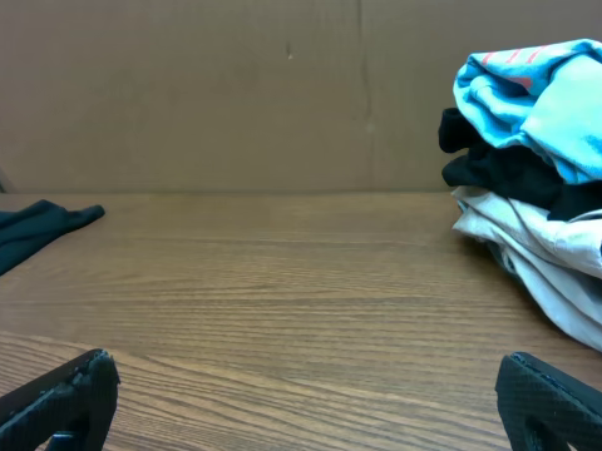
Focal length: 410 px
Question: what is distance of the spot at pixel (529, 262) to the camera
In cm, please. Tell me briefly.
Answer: Roughly 33.0 centimetres from the viewpoint.

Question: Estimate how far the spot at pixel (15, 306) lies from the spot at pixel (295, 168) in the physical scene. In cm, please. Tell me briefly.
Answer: About 42.0 centimetres apart.

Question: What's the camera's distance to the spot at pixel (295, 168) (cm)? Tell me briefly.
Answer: Roughly 65.9 centimetres.

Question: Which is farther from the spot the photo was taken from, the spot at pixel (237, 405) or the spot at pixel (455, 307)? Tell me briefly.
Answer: The spot at pixel (455, 307) lies farther out.

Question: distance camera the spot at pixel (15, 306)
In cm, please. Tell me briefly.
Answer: Roughly 49.0 centimetres.

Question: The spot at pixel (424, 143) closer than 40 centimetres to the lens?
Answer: No

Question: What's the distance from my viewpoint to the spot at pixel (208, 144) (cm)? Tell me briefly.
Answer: I'd say 68.2 centimetres.

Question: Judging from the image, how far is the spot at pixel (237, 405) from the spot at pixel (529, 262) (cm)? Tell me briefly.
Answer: I get 26.1 centimetres.

